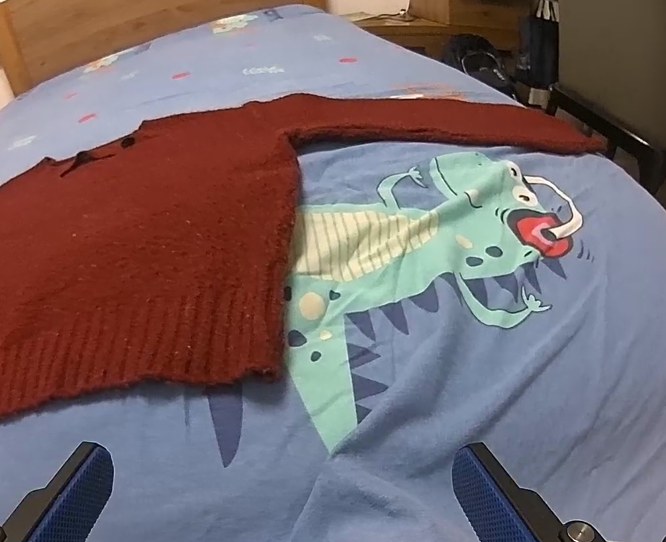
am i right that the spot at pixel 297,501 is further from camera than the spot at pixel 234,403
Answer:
Nope
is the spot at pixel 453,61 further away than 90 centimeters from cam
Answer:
Yep
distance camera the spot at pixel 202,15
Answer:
160.1 centimeters or so.
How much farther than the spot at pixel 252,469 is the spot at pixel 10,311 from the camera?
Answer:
About 7.7 centimeters.
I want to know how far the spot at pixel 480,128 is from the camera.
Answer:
Its depth is about 41.7 centimeters.
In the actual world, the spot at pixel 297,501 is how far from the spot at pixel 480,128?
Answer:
Close to 40.9 centimeters.
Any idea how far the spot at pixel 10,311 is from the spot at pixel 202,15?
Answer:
Approximately 187.5 centimeters.
